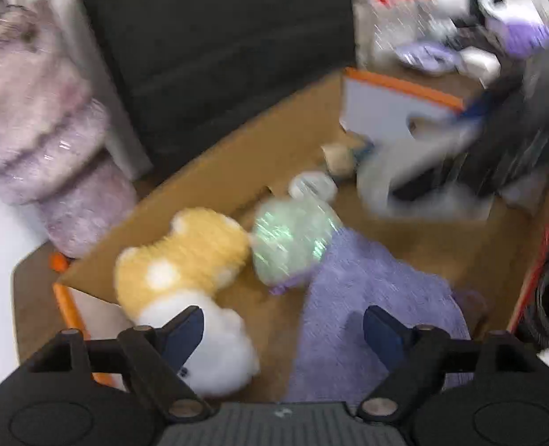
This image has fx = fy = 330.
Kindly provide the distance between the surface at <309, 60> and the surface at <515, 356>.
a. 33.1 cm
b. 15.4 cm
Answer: a.
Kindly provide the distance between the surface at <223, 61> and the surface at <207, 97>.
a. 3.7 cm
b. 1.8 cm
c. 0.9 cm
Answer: a.
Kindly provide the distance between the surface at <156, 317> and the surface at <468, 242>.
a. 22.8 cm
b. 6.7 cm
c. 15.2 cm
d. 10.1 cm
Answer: a.
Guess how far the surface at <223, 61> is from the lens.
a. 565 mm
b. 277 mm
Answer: b.
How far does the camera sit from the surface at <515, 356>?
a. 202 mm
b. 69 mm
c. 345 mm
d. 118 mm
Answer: b.
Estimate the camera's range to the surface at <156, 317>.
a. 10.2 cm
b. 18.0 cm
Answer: b.
